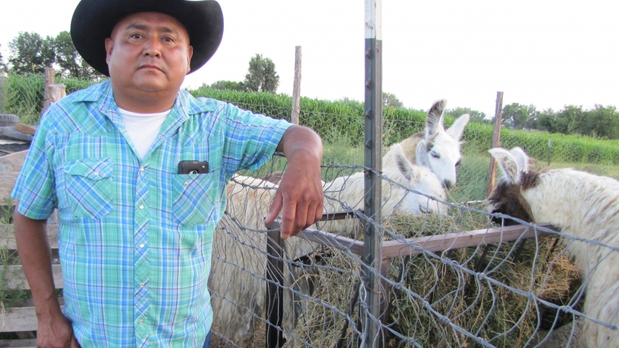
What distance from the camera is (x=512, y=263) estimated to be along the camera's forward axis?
2.62m

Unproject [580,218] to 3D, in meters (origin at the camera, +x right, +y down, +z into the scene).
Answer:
(1.71, 0.28, 2.74)

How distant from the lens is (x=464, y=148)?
13.0 metres

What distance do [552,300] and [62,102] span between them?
118 inches

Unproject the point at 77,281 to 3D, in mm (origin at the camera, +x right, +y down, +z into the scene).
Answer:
(-779, 361, 1395)

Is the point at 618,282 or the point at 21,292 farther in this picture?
the point at 21,292

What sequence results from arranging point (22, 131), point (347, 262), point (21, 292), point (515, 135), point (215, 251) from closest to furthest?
point (347, 262) → point (21, 292) → point (215, 251) → point (22, 131) → point (515, 135)

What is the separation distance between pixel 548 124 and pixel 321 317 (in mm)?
47921

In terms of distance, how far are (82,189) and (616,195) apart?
2881 millimetres

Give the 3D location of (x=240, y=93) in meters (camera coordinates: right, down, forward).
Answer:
(-3.06, -3.56, 18.69)

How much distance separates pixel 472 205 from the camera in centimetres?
382

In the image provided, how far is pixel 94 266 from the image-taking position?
1.37 metres

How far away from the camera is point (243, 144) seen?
1.47 m

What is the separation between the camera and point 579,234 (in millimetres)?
2763

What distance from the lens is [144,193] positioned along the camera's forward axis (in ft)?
4.52

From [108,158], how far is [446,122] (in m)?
20.6

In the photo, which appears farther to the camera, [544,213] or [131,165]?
[544,213]

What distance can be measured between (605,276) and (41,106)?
19.4m

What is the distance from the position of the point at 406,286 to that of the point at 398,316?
0.27 m

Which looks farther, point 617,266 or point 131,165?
point 617,266

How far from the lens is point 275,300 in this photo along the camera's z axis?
8.48 feet

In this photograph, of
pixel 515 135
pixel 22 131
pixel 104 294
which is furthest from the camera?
pixel 515 135

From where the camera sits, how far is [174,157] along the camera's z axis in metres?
1.42
